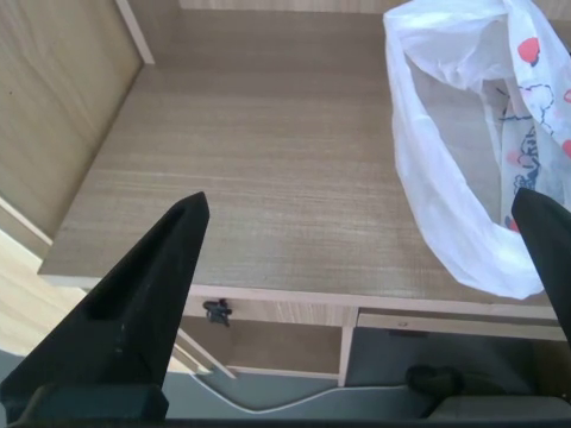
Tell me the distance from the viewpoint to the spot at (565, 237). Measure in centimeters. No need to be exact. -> 10 cm
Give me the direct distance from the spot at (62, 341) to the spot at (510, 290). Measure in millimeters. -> 340 mm
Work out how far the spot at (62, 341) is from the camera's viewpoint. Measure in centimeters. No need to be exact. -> 8 cm
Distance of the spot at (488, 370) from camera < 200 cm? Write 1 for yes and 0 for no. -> 1
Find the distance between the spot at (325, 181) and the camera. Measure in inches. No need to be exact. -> 18 in
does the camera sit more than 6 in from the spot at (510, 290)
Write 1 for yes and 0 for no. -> 1
